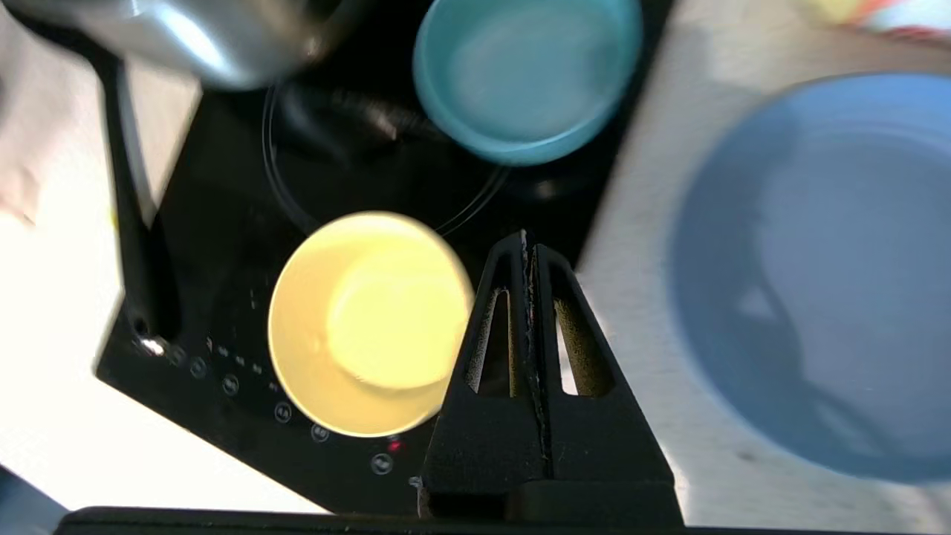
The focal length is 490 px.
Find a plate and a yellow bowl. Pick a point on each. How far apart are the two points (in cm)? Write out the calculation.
Plate: at (818, 274), depth ≈ 26.0 cm
Yellow bowl: at (371, 322), depth ≈ 30.1 cm
Offset in the image plane ≈ 25.0 cm
Depth offset = 30.1 − 26.0 = 4.1 cm
Total distance = √(offset in the image plane² + depth offset²) = √(25.0² + 4.1²) = 25.3 cm
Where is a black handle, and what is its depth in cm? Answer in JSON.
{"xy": [137, 228], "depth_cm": 34.0}
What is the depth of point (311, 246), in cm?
27.7
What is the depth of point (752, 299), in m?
0.262
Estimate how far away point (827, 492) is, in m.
0.254
